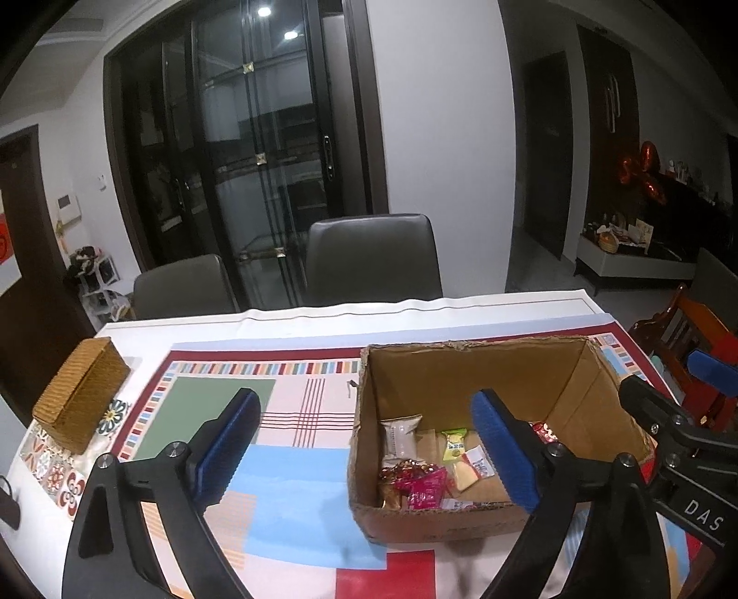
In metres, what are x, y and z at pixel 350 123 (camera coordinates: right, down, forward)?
(-0.067, -0.849, 1.066)

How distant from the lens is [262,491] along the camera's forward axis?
27.7 cm

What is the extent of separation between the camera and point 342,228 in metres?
0.806

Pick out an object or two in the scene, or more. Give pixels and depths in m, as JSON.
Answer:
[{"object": "bench", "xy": [294, 323], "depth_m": 0.573}]

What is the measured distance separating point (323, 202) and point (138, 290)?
0.937 m

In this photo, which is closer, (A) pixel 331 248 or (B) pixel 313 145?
(A) pixel 331 248

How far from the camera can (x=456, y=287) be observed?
1.400 metres

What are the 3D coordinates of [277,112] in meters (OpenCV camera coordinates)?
(-0.413, -0.947, 1.044)

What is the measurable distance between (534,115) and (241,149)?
301.7 centimetres

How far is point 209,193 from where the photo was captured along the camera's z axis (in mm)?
1253

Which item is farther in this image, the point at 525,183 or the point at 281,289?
the point at 525,183

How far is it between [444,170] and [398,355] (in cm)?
109.7

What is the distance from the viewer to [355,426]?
182mm

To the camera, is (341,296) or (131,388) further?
(341,296)

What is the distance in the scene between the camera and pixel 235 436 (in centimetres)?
8.5

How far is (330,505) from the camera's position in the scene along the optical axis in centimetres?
26.3

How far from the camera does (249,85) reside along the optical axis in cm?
95.4

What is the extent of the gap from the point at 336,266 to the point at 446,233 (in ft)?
2.179
